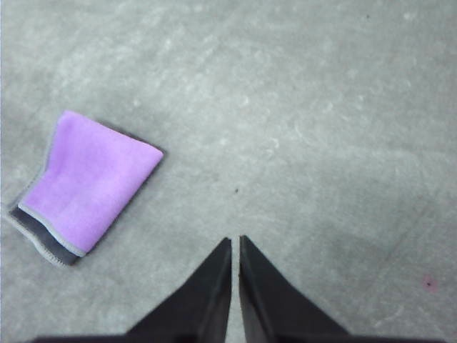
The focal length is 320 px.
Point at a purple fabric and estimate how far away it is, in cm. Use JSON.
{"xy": [97, 166], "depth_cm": 31.0}
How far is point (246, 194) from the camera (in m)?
0.285
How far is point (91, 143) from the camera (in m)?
0.318
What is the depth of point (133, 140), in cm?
31.0
